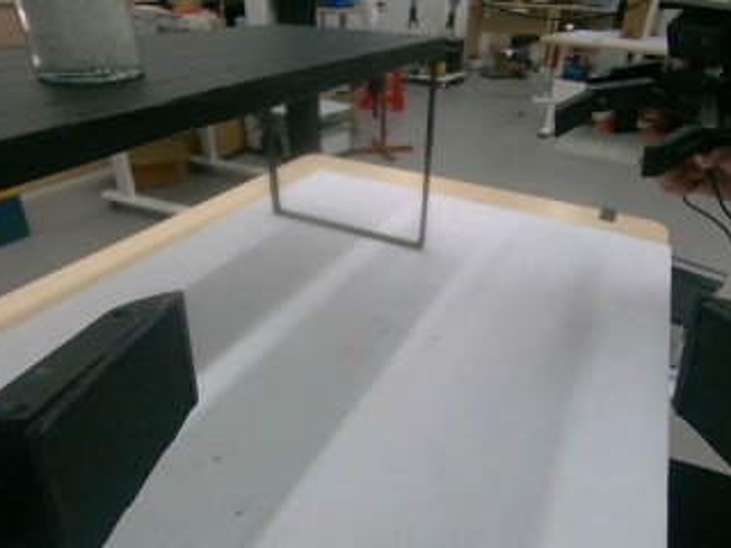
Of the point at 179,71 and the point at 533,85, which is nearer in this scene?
the point at 179,71

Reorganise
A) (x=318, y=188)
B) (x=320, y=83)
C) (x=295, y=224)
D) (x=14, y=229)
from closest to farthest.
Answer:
(x=320, y=83), (x=295, y=224), (x=318, y=188), (x=14, y=229)

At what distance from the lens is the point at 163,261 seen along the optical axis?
1.764 ft

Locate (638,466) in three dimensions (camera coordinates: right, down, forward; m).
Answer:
(0.181, 0.128, 0.321)

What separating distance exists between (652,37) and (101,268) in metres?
3.784

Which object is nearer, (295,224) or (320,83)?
(320,83)

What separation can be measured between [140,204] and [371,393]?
2.069 metres

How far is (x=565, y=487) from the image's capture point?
12.06 inches

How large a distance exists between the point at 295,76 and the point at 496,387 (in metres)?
0.266

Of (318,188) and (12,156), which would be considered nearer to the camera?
(12,156)

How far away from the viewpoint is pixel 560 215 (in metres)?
0.668

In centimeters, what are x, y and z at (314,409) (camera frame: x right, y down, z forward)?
(-3.7, 9.8, 35.9)

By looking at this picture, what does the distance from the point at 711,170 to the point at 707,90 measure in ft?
0.318

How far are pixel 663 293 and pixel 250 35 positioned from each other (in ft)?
1.514

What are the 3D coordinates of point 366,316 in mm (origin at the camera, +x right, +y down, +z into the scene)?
(1, 39, 460)

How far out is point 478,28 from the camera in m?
5.025

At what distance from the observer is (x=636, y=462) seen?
324mm

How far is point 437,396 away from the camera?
373 mm

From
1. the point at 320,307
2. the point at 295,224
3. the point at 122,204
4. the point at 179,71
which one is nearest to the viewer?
the point at 179,71

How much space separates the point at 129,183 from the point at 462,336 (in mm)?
2093

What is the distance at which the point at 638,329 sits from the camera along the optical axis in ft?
1.469

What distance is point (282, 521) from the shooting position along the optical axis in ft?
0.934

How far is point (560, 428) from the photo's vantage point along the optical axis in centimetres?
34.8
